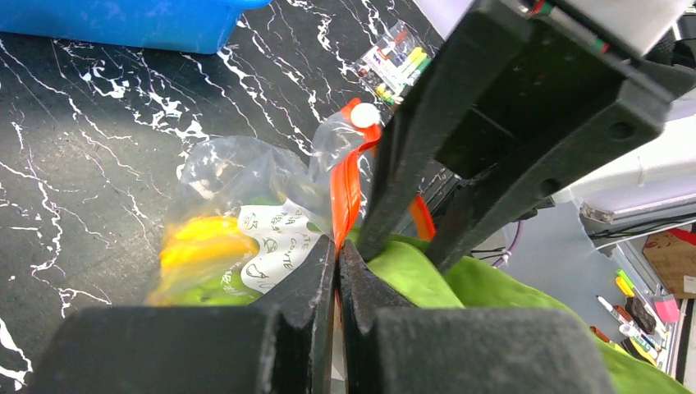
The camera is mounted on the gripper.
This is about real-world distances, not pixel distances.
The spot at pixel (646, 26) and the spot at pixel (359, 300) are 0.135 m apart.
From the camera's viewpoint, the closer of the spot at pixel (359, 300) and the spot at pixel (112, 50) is the spot at pixel (359, 300).
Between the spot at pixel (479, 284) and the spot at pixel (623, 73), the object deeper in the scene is the spot at pixel (479, 284).
